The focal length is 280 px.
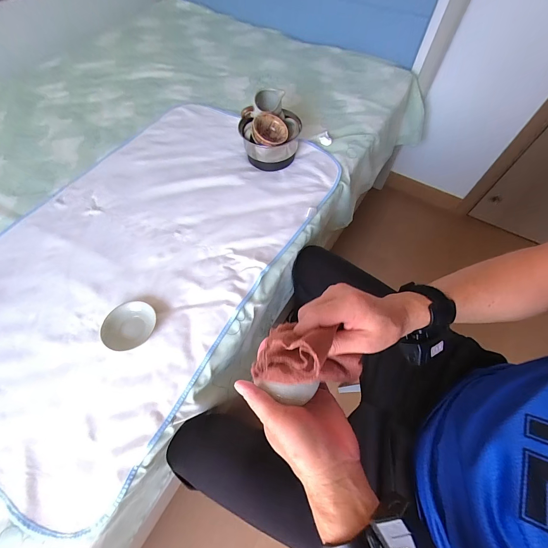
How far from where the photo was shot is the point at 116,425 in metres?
0.458

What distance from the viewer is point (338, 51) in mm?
1123

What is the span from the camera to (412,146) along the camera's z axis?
1249mm

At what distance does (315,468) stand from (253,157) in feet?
2.257

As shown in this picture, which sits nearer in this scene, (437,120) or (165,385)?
(165,385)

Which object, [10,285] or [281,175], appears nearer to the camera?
[10,285]

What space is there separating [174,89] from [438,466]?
3.927ft

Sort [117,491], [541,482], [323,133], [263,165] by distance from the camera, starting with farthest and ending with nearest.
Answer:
1. [323,133]
2. [263,165]
3. [117,491]
4. [541,482]

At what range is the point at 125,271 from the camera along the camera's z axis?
59.1 centimetres

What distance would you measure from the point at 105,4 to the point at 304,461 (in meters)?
1.589

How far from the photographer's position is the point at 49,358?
1.659 ft

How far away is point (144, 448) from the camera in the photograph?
0.438 meters

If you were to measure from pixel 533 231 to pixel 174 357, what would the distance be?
1774 mm

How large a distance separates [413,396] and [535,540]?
0.184m

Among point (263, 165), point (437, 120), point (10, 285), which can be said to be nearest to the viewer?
point (10, 285)

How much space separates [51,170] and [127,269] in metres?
0.416

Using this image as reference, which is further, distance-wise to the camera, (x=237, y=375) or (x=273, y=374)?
(x=237, y=375)

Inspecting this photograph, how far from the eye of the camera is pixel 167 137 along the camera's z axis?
2.680 feet

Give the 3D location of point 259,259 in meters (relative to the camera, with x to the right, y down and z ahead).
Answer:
(-0.031, -0.032, 0.610)

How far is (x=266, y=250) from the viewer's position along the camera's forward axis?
62.4cm

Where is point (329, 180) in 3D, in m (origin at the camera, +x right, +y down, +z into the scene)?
(0.148, -0.250, 0.746)

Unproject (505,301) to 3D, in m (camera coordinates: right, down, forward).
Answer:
(0.283, 0.034, 0.340)

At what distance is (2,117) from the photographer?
0.832 m
